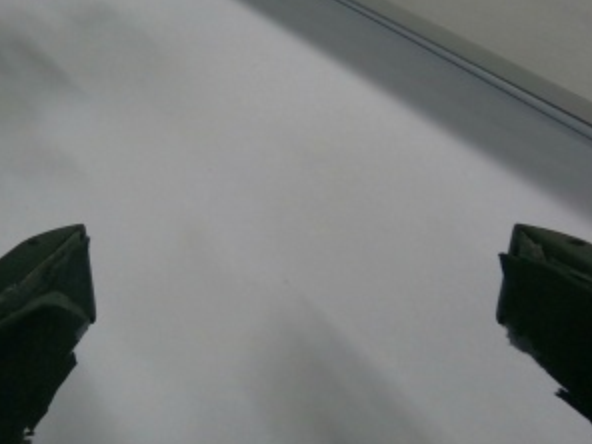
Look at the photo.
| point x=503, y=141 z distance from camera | 0.208 m |
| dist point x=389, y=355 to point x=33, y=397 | 0.113 m |
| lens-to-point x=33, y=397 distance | 0.064 m |
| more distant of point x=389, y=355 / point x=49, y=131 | point x=49, y=131 |
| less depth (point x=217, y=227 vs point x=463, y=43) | point x=217, y=227 |
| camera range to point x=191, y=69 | 0.231 m |
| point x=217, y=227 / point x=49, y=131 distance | 0.103 m |
